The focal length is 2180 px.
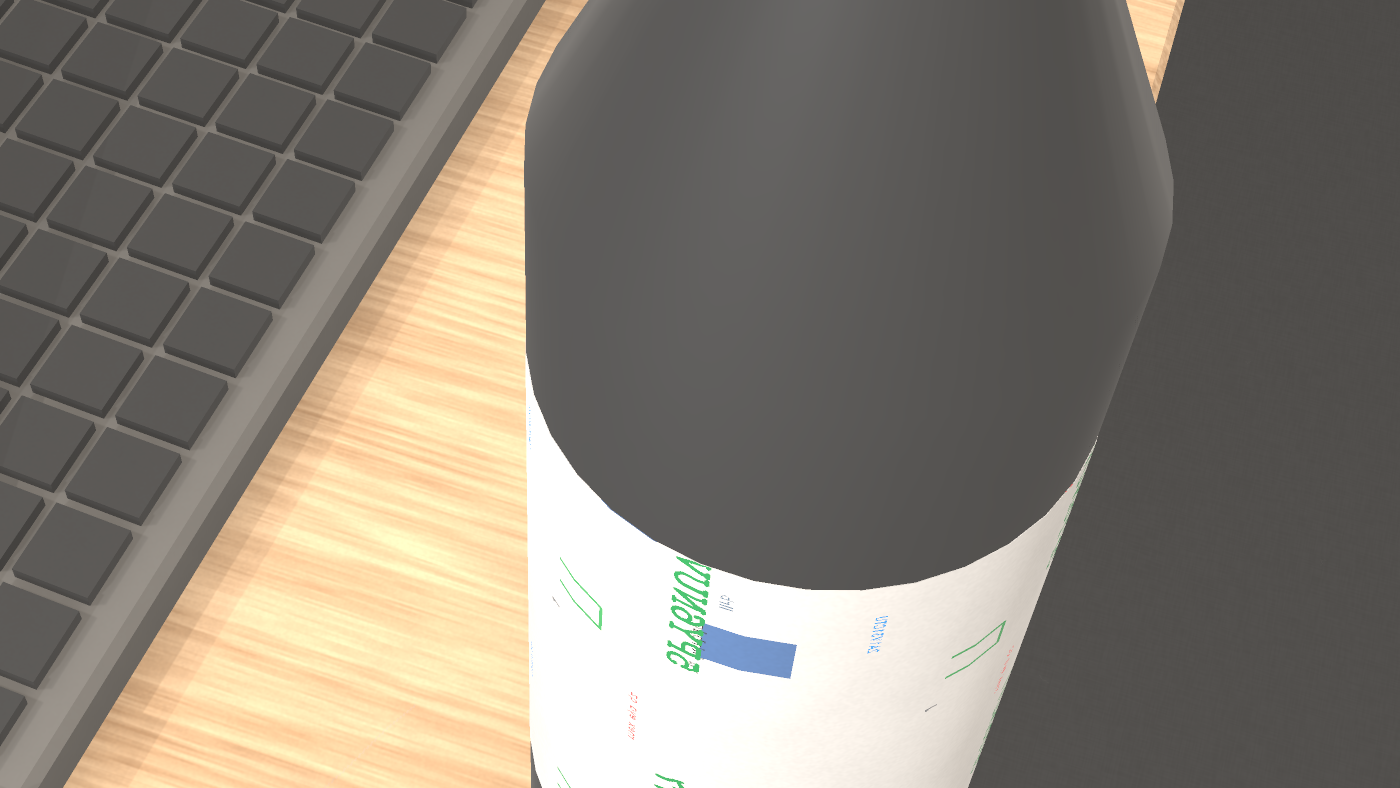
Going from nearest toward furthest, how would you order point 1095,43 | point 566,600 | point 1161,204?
point 1095,43
point 1161,204
point 566,600

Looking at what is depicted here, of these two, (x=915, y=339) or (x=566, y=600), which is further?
(x=566, y=600)

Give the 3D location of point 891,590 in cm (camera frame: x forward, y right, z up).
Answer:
(26.4, 2.3, -2.4)

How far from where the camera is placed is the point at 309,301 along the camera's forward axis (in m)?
0.452

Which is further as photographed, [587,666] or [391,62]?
[391,62]

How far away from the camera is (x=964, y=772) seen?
0.339 m

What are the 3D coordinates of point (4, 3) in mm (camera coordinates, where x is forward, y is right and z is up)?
(492, -157, 88)

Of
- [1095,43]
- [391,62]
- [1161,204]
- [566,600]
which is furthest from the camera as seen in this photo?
[391,62]

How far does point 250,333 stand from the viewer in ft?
1.453

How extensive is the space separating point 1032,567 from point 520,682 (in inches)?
6.32

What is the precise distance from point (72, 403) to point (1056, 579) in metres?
0.868

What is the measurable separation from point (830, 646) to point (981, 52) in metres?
0.090

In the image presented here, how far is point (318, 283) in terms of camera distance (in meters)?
0.455

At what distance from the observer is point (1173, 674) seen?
3.935 feet

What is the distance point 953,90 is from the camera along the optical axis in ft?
0.701

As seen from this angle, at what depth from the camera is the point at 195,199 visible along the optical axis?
0.466 m

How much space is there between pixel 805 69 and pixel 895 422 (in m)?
0.041

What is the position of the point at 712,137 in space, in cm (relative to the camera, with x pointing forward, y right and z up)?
(22.2, 0.1, 2.6)

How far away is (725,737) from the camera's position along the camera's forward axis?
11.70 inches

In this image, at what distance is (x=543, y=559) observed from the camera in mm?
302

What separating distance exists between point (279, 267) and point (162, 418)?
0.141ft

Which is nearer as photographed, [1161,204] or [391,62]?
[1161,204]

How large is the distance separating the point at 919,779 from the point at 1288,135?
1.194m
